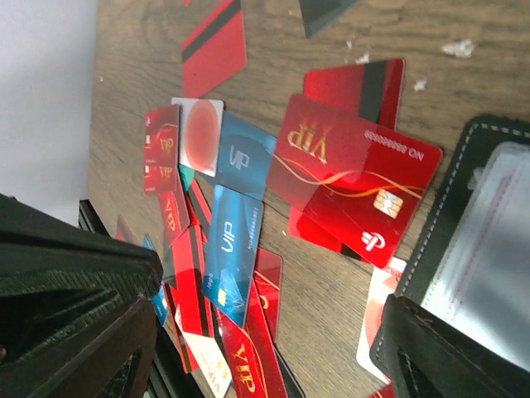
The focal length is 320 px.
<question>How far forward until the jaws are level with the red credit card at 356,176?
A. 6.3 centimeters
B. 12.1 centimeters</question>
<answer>A</answer>
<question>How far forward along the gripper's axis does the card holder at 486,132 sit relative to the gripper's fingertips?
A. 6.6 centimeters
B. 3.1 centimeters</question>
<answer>B</answer>
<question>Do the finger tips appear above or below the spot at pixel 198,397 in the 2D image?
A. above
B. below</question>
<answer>A</answer>
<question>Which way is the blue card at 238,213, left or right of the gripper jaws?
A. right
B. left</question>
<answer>B</answer>
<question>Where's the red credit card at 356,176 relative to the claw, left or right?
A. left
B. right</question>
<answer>B</answer>
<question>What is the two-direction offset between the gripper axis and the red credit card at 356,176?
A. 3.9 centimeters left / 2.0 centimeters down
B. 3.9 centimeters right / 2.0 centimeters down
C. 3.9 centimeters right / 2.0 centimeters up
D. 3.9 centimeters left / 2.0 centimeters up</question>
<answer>C</answer>
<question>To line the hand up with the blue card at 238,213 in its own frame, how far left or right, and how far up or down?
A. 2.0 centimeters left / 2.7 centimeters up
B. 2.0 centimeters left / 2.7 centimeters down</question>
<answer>B</answer>
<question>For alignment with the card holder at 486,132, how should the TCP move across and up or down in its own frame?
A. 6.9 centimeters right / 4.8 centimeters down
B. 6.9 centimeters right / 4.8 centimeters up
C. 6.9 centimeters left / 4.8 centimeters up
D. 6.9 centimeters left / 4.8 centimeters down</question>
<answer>B</answer>
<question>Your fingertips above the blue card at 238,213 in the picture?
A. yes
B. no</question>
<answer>B</answer>
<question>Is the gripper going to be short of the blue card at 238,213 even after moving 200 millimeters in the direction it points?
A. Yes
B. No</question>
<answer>B</answer>
